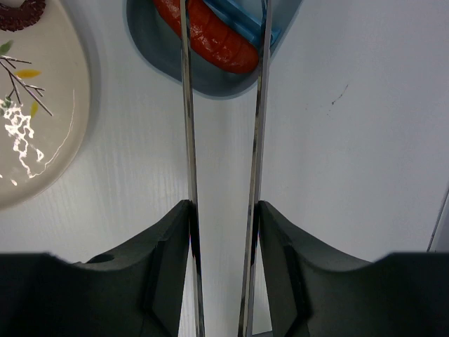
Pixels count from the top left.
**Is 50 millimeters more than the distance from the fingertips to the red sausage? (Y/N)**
N

